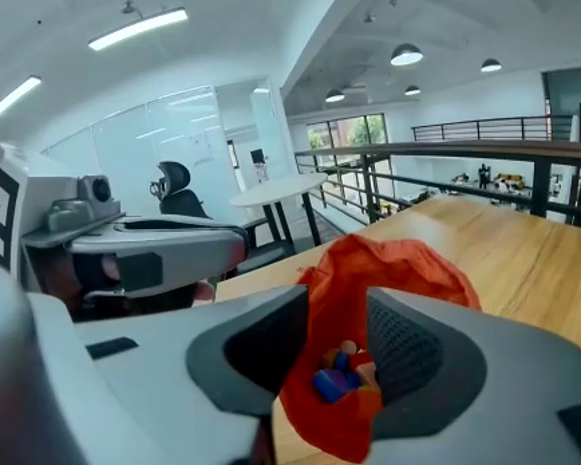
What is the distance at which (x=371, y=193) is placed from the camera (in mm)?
1625

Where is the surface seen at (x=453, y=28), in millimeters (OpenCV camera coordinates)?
(3642, -4766, 2267)

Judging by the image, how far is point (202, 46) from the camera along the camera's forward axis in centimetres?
245.4

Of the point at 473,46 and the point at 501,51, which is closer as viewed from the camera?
the point at 501,51

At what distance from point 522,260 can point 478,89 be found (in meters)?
7.223

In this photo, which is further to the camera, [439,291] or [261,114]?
[261,114]

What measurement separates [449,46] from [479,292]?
23.320 feet

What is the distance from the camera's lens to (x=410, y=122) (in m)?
6.421

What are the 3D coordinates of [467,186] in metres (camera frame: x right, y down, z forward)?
(0.855, -0.192, 0.732)

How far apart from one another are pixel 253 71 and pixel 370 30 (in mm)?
2889

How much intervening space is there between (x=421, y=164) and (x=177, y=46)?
870.8 centimetres

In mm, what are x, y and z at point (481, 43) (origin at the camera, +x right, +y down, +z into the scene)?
(4916, -4964, 2379)

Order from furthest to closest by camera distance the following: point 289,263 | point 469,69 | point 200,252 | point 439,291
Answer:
point 469,69, point 289,263, point 439,291, point 200,252

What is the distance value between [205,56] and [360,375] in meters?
4.066

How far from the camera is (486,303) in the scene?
29.4 centimetres

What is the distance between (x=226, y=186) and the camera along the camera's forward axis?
3449 millimetres

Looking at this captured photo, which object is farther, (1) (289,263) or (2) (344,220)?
(2) (344,220)

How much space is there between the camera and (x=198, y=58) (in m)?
2.545

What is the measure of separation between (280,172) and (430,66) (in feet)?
20.491

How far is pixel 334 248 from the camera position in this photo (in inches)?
8.75

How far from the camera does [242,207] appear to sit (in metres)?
1.715

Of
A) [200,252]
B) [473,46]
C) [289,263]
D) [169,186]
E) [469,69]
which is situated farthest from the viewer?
[469,69]

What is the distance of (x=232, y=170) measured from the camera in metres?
3.364
